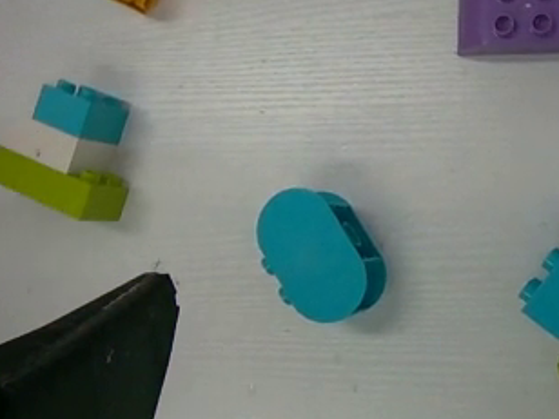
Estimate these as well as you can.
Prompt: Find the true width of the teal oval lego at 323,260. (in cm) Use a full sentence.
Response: To fit around the teal oval lego at 323,260, the fingers should spread 4.5 cm.

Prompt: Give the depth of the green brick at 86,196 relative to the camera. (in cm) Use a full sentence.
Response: Seen from the camera, the green brick at 86,196 lies at a depth of 34.9 cm.

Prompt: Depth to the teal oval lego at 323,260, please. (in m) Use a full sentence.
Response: Looking through the camera, the teal oval lego at 323,260 is about 0.311 m away.

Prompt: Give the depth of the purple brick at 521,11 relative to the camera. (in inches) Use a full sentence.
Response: The depth of the purple brick at 521,11 is 12.0 in.

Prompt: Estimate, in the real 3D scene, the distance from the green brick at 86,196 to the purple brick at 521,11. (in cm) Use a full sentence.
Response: The Euclidean distance from the green brick at 86,196 to the purple brick at 521,11 measures 22.4 cm.

